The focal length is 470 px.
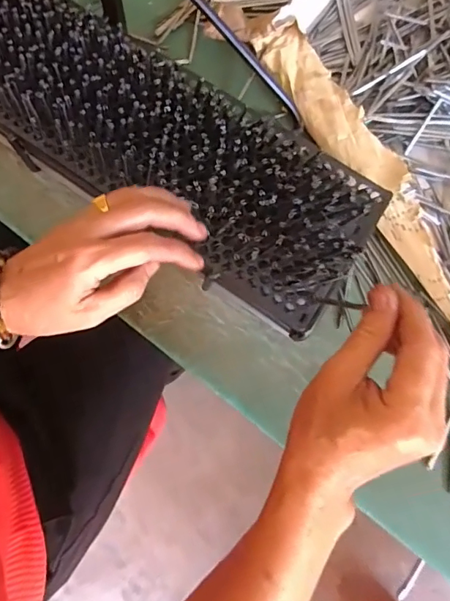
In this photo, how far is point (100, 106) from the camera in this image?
0.344 m

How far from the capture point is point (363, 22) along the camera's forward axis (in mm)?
513

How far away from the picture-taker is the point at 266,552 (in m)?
0.300

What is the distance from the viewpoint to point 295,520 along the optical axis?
0.964 feet

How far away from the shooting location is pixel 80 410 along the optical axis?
0.466 m

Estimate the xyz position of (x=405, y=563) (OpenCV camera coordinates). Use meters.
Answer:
(0.342, 0.496, 1.069)

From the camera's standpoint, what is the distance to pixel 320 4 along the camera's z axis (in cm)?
49.0

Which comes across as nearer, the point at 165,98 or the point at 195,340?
the point at 165,98

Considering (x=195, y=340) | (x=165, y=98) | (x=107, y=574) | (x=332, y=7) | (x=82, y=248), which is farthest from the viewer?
(x=107, y=574)

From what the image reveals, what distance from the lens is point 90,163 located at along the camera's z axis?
0.378 m

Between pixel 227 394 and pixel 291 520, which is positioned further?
pixel 227 394

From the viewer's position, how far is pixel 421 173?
48.5cm

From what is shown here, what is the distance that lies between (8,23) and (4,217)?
0.630 ft

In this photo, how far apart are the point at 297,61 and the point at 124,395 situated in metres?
0.393

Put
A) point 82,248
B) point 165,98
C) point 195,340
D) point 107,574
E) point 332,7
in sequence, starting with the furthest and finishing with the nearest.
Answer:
1. point 107,574
2. point 332,7
3. point 195,340
4. point 165,98
5. point 82,248

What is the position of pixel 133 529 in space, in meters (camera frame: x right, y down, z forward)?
(-0.204, 0.461, 1.063)

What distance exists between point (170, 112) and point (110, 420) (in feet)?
0.994

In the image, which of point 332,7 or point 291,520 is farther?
point 332,7

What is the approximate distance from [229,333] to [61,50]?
298 millimetres

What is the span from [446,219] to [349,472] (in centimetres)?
31.5

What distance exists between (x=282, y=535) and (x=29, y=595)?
0.865 feet

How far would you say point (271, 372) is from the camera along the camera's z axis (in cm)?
46.2

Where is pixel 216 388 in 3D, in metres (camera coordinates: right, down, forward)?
(-0.013, 0.075, 0.460)
